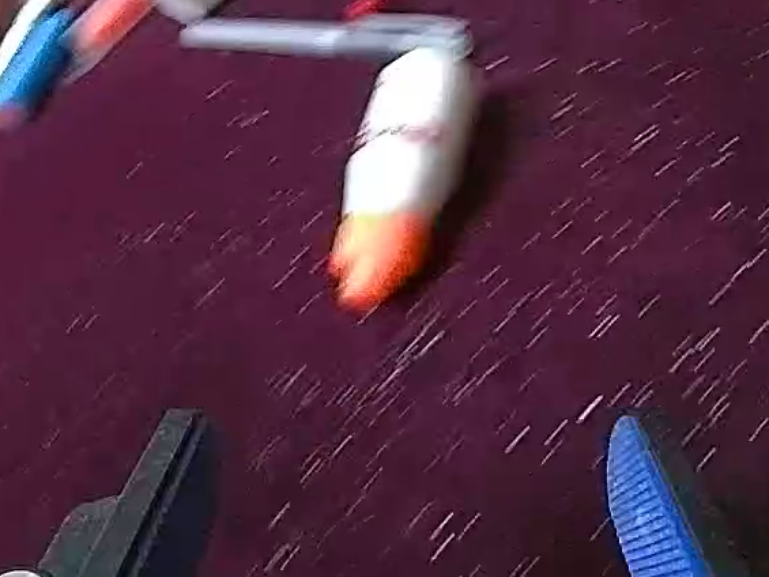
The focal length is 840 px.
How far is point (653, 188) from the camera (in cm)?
20.6
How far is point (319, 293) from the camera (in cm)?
23.4
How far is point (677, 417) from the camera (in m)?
0.169
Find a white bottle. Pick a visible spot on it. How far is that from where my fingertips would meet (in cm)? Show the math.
Where the fingertips would meet: at (412, 448), depth ≈ 12.9 cm
White bottle: at (410, 153), depth ≈ 21.9 cm
Ahead = object depth − fingertip depth = 21.9 − 12.9 = 9.0 cm
Right of the fingertips ≈ 0.0 cm
Down from the fingertips ≈ -5.3 cm
Distance = √(ahead² + right² + down²) = √(9.0² + 0.0² + (-5.3)²) = 10.4 cm
